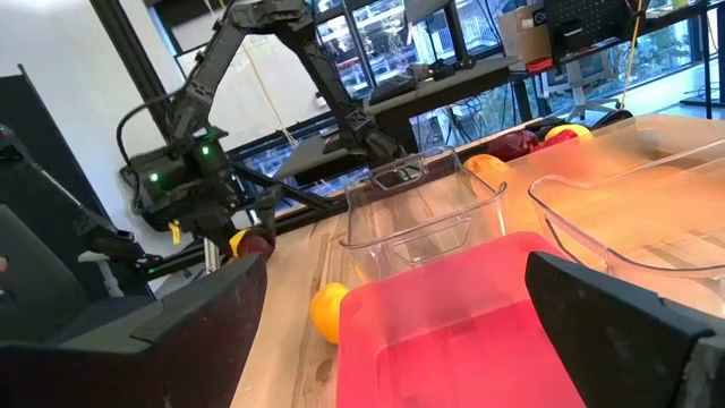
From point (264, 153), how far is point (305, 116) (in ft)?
1.688

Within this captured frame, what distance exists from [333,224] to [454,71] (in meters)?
0.692

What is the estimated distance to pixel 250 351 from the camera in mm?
430

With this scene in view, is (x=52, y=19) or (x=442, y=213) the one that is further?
(x=52, y=19)

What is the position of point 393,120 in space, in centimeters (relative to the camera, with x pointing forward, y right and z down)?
(105.1, 6.6, -24.3)

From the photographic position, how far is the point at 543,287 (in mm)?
99

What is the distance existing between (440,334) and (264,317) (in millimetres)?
258

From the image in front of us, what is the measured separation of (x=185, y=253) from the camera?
835mm

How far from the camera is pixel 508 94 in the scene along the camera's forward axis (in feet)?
9.716

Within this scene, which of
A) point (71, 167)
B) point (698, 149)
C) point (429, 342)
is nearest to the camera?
point (429, 342)

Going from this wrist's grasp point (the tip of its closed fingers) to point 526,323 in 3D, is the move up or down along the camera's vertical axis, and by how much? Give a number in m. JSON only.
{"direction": "down", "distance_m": 0.084}

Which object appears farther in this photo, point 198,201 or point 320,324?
point 198,201

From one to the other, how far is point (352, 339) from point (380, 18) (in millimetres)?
3486

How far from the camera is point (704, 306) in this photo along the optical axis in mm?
277

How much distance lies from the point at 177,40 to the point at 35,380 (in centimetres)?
379.2

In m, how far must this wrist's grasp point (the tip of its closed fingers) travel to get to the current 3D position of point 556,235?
0.224

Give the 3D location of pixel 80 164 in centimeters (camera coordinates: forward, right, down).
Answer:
(305.6, -243.3, -34.5)

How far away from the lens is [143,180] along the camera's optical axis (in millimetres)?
546

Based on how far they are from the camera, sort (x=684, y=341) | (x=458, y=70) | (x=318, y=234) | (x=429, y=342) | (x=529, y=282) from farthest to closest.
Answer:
(x=458, y=70), (x=318, y=234), (x=429, y=342), (x=529, y=282), (x=684, y=341)

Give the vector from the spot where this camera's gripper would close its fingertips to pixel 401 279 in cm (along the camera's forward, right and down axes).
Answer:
(22.7, 1.8, 4.8)

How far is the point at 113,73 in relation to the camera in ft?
10.000

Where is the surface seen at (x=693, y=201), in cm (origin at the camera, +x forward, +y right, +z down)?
(39.3, 34.9, -0.5)

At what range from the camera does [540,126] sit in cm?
77.3

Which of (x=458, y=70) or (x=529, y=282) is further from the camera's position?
(x=458, y=70)

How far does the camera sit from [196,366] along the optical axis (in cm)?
7.0

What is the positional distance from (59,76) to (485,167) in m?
3.696

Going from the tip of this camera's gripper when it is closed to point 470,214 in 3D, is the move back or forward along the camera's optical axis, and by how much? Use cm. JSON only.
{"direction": "forward", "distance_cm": 22.6}
